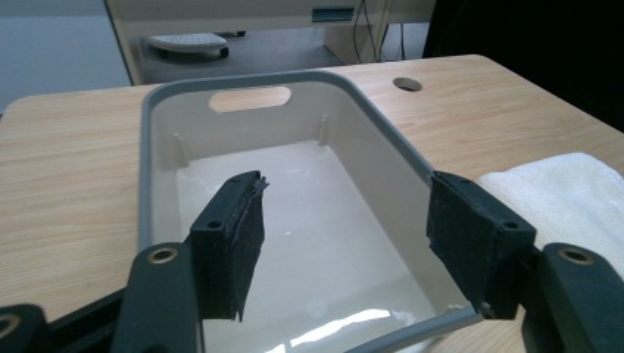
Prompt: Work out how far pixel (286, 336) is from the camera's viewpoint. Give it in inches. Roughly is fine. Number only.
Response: 9

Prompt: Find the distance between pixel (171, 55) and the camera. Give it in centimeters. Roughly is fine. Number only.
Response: 181

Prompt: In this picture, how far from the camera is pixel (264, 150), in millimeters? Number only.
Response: 363

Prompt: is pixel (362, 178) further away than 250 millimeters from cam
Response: yes

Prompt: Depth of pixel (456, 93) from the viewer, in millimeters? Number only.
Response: 521

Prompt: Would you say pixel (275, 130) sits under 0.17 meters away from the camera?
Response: no

